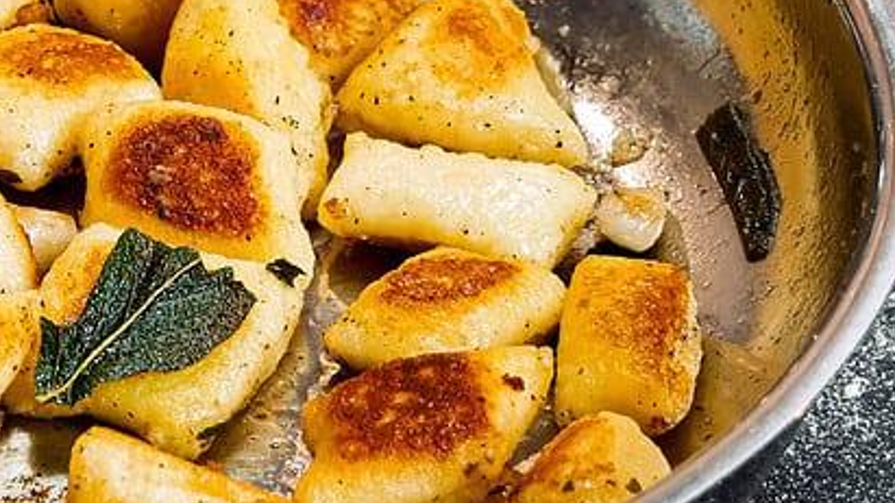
> In this picture, how far from the camera is the fried sage leaf near (140,321)?
[A] 0.47 metres
[B] 0.95 metres
[C] 0.12 metres
[D] 0.23 metres
A
> In this picture, how far from the camera is pixel (665,64)?
[A] 0.80 metres
[B] 0.54 metres
B
> In this picture, how far from the camera is pixel (33,371)?
[A] 0.77 metres
[B] 1.25 metres
[C] 0.47 metres
C
> In this picture, how far from the camera is pixel (366,173)?
[A] 0.31 metres
[B] 0.50 metres
B
> In this picture, how far from the camera is pixel (467,66)?
[A] 1.57 metres
[B] 0.90 metres
[C] 2.74 metres
[D] 0.52 metres
D
